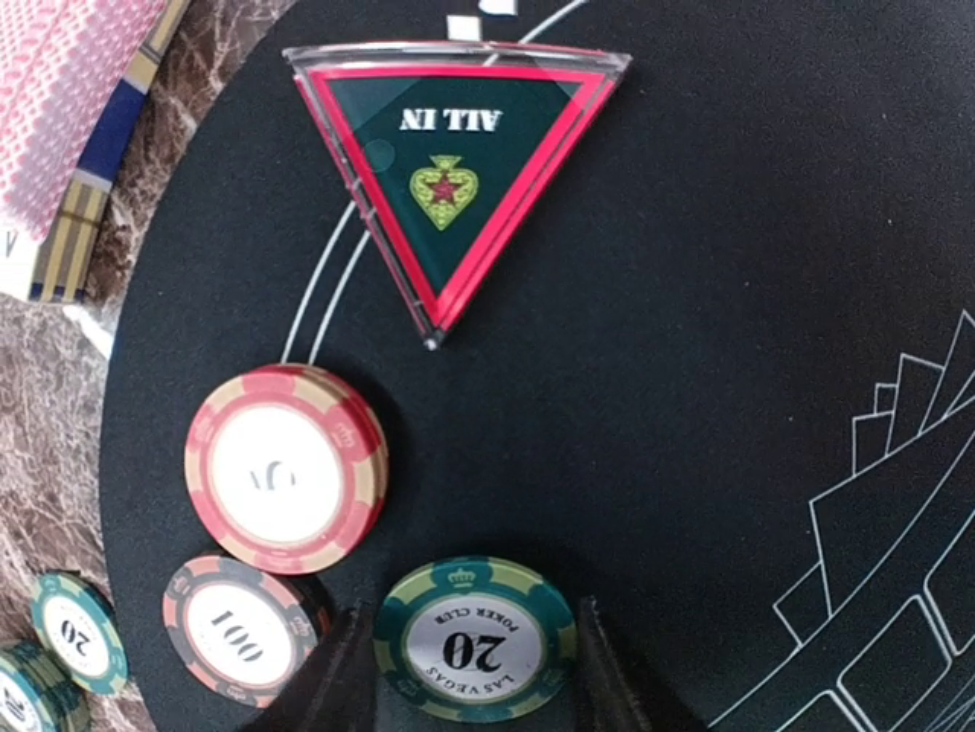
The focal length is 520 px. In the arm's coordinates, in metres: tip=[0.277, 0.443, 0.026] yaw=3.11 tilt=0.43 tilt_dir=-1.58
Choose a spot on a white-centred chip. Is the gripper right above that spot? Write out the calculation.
White-centred chip: pixel (476, 648)
Where the gripper would land: (475, 632)
Error right in the picture ≈ 0.000 m
Error up in the picture ≈ -0.001 m
Picture right, in the arm's axes = (cos(yaw), sin(yaw)) = (cos(3.11), sin(3.11)) = (-1.000, 0.032)
Picture up, in the arm's axes = (-sin(yaw), cos(yaw)) = (-0.032, -1.000)
Move = error right * picture right + error up * picture up = 0.000 * (-1.000, 0.032) + (-0.001) * (-0.032, -1.000) = (0.000, 0.001) m
New position = tip + move = (0.277, 0.443) + (0.000, 0.001) = (0.277, 0.444) m
Distance to move = sqrt(0.000^2 + 0.001^2) = 0.001 m
Lined up (within 0.02 m)? 0.001 < 0.02, so yes
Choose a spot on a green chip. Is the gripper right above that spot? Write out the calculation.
Green chip: pixel (72, 613)
Where the gripper would land: (475, 632)
Error right in the picture ≈ -0.114 m
Error up in the picture ≈ -0.018 m (measured parallel to the ground, though from here the point appears above the landing spot)
Picture right, in the arm's axes = (cos(yaw), sin(yaw)) = (cos(3.11), sin(3.11)) = (-1.000, 0.032)
Picture up, in the arm's axes = (-sin(yaw), cos(yaw)) = (-0.032, -1.000)
Move = error right * picture right + error up * picture up = -0.114 * (-1.000, 0.032) + (-0.018) * (-0.032, -1.000) = (0.115, 0.014) m
New position = tip + move = (0.277, 0.443) + (0.115, 0.014) = (0.392, 0.457) m
Distance to move = sqrt(0.115^2 + 0.014^2) = 0.116 m
Lined up (within 0.02 m)? 0.116 >= 0.02, so no
